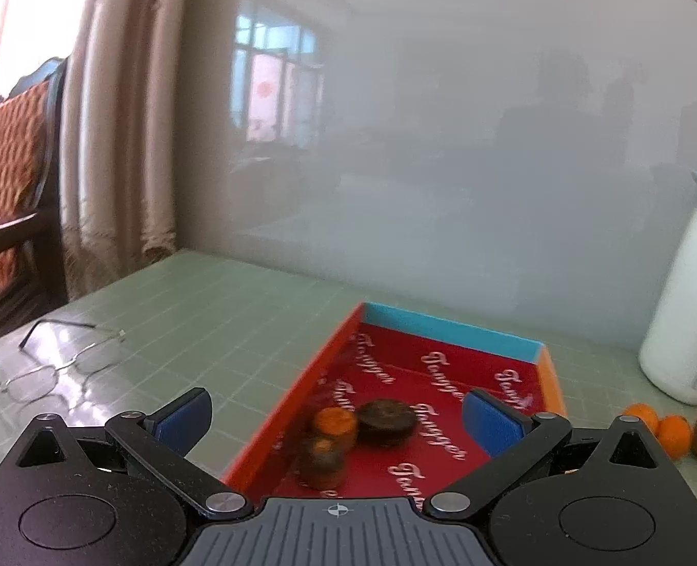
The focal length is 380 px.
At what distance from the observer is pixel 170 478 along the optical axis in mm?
63

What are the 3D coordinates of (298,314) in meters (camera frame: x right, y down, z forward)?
(-0.056, 0.035, 0.425)

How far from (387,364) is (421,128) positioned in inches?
11.96

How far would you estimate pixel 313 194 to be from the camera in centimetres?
54.0

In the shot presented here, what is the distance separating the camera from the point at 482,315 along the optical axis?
19.71 inches

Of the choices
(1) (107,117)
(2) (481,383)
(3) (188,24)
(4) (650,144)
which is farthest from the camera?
(3) (188,24)

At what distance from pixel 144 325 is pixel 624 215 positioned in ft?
1.917

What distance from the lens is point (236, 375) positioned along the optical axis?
0.309 metres

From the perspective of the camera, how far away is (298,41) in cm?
47.8

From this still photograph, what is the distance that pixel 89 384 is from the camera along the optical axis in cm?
25.8

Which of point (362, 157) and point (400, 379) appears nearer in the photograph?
point (400, 379)

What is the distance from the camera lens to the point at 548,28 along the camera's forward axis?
0.358 m

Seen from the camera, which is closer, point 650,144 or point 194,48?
point 650,144

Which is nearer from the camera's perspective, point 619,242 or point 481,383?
point 481,383

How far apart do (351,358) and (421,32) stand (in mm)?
416

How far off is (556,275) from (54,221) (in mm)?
835

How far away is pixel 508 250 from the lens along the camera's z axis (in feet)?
1.531

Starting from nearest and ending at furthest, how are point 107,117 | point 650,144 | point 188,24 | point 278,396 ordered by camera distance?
point 278,396
point 650,144
point 107,117
point 188,24

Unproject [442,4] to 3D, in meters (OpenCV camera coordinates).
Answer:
(0.126, -0.368, 0.396)

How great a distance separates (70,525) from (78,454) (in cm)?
2.6

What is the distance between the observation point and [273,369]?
32.4 centimetres

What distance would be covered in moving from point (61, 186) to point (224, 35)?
0.367 meters

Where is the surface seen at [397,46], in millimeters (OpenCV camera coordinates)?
(67, -314, 437)
